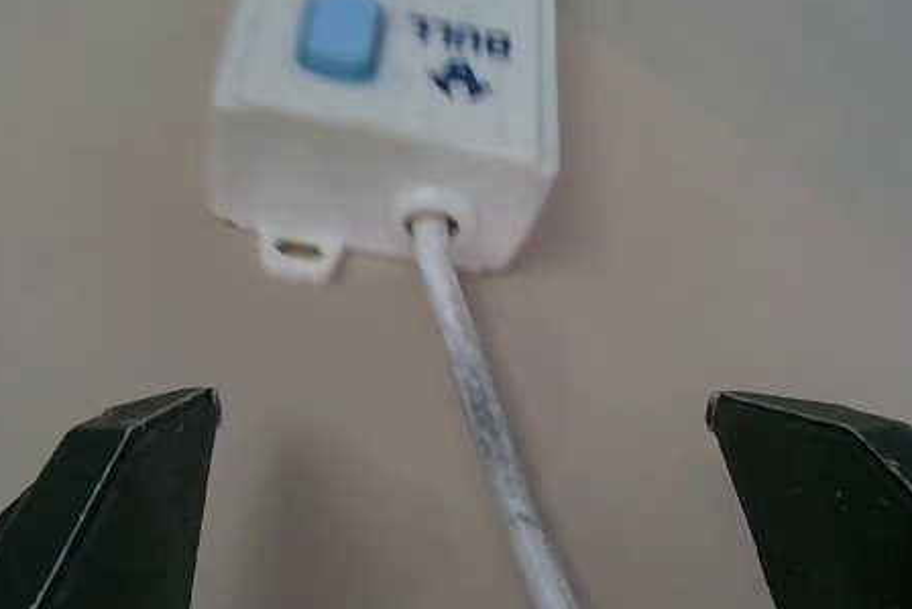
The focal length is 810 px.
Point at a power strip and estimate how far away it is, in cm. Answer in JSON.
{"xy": [385, 80], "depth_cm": 14.5}
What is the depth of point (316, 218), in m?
0.157
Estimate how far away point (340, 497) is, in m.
0.138
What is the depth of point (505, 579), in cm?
13.7
